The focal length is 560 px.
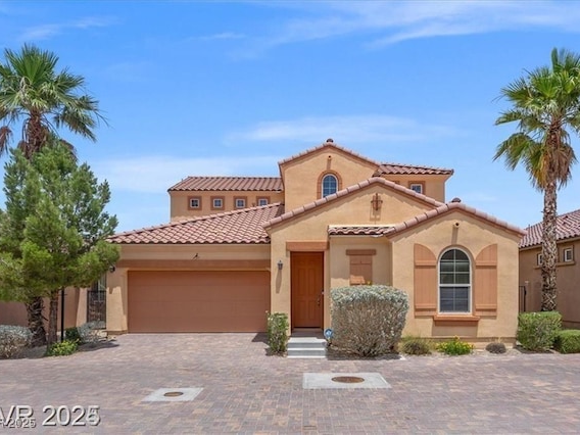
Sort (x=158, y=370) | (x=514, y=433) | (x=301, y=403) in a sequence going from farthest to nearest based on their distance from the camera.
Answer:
(x=158, y=370), (x=301, y=403), (x=514, y=433)

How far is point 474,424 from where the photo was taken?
8.71 meters

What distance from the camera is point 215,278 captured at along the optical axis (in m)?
20.3

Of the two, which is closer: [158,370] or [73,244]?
[158,370]

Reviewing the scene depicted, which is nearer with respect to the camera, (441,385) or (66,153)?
(441,385)

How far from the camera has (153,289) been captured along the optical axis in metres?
20.3

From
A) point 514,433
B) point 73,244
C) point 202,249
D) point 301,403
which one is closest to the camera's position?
point 514,433

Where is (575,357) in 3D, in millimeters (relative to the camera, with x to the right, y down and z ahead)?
(7623, 3751, 14897)

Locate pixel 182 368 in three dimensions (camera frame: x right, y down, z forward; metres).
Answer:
(-2.64, 3.69, 13.90)

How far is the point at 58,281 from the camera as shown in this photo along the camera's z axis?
1623 cm

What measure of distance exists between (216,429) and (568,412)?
5.82 m

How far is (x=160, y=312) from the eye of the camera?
2023 cm

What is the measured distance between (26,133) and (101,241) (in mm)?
4223

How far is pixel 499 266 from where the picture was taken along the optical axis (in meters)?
16.2

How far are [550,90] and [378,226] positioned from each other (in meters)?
6.46

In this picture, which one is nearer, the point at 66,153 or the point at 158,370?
the point at 158,370

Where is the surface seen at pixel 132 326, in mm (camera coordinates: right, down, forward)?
(-5600, 3864, 20211)

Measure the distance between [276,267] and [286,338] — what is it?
2818 mm

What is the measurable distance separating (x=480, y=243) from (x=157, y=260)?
430 inches

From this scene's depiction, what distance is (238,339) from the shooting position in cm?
1871

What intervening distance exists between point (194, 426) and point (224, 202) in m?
30.0

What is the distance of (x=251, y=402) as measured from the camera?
33.5 feet

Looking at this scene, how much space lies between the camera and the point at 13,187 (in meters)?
16.6
